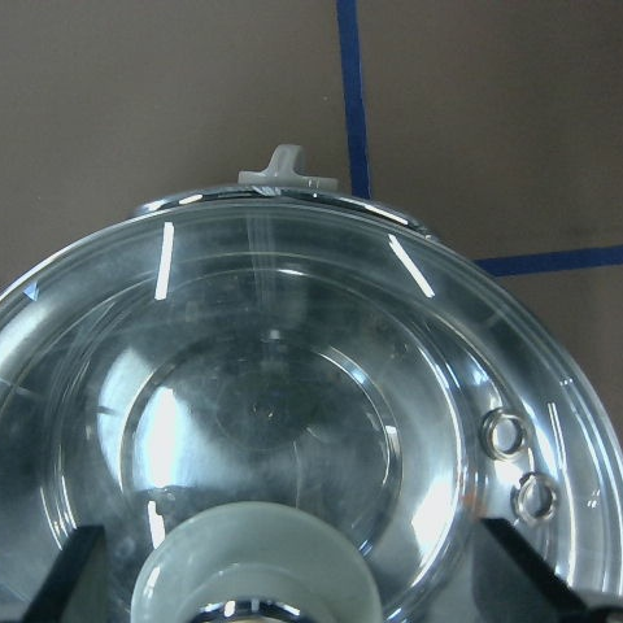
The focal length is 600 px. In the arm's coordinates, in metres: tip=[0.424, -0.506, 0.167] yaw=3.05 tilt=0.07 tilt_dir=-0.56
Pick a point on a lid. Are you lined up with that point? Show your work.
Lid: pixel (242, 344)
Where the gripper would land: (286, 532)
Offset right in the image ~ -0.019 m
Offset up in the image ~ 0.037 m
Image right, in the arm's axes = (cos(yaw), sin(yaw)) = (cos(3.05), sin(3.05)) = (-0.996, 0.091)
Image up, in the arm's axes = (-sin(yaw), cos(yaw)) = (-0.091, -0.996)
Move = offset right * image right + offset up * image up = -0.019 * (-0.996, 0.091) + 0.037 * (-0.091, -0.996) = (0.016, -0.039) m
Target = tip + move = (0.424, -0.506) + (0.016, -0.039) = (0.440, -0.545) m
Distance to move = sqrt(0.016**2 + (-0.039)**2) = 0.042 m
Lined up (within 0.02 m)? 0.042 >= 0.02, so no
